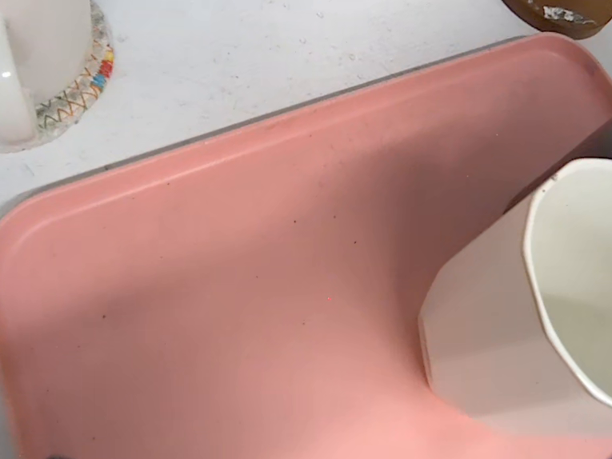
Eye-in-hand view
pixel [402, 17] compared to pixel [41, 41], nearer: pixel [41, 41]
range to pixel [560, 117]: 0.342 m
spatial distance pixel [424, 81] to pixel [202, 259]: 0.167 m
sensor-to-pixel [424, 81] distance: 0.319 m
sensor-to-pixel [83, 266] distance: 0.244 m
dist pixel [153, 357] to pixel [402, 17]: 0.247 m
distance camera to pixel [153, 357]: 0.239 m
